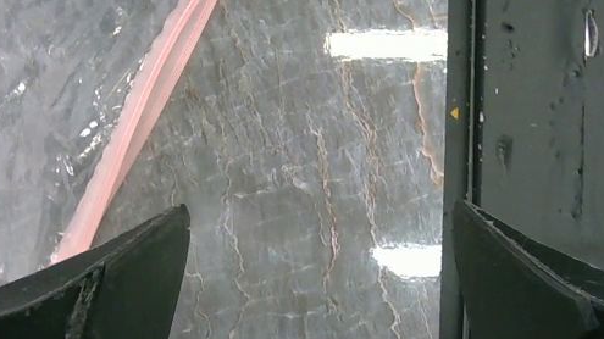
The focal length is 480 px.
[request] Left of the end effector or right of it, where's the pink zipper strip at (164, 64)?
[reply] Left, that's it.
[request] What's the z-distance of the pink zipper strip at (164, 64) from the camera in mm?
[reply] Somewhere near 283 millimeters.
